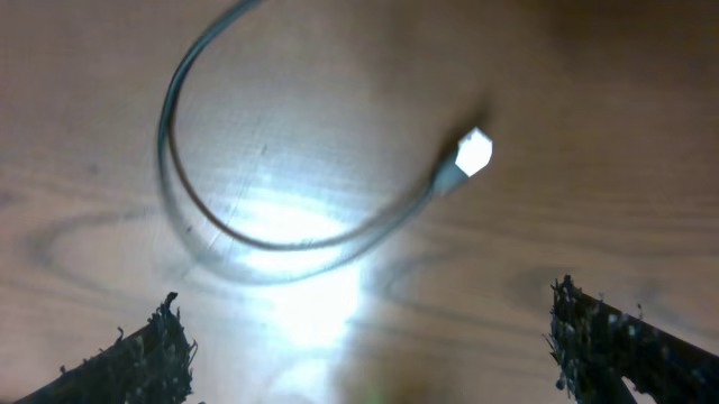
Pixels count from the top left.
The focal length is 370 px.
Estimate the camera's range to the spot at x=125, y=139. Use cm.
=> 21.5cm or so.
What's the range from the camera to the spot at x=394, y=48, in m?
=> 0.188m.
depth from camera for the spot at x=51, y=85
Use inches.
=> Estimated at 8.1in.
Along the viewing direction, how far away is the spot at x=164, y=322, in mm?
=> I'd say 87mm.
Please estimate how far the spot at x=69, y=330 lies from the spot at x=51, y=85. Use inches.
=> approx 7.4in
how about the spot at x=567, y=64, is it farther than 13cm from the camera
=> Yep.
